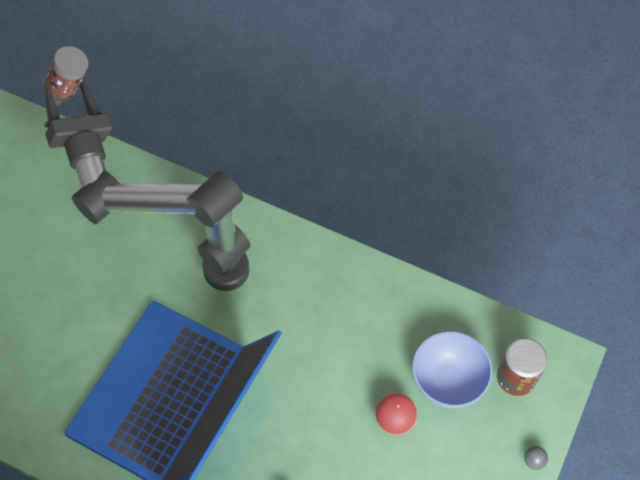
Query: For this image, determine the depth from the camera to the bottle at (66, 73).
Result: Around 2.07m.
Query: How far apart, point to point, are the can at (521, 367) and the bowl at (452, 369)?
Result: Around 0.15m.
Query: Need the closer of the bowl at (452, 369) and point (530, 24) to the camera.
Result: The bowl at (452, 369).
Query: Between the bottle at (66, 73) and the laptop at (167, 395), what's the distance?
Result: Around 0.61m.
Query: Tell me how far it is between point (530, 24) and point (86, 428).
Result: Around 1.94m.
